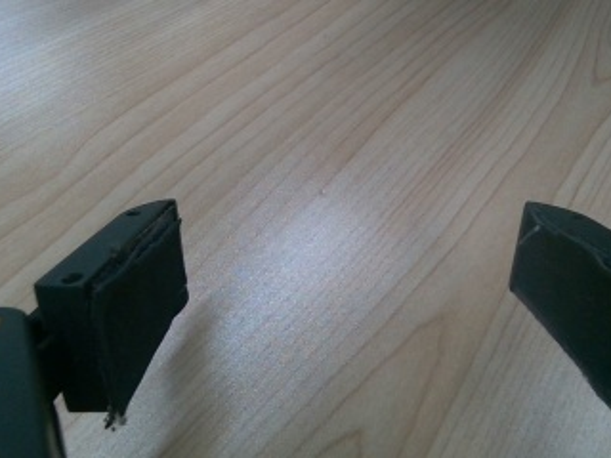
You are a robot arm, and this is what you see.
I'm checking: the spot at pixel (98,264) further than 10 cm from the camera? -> No.
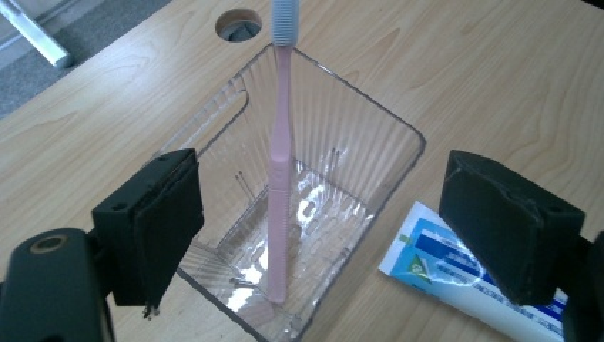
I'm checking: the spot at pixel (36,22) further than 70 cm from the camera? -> Yes.
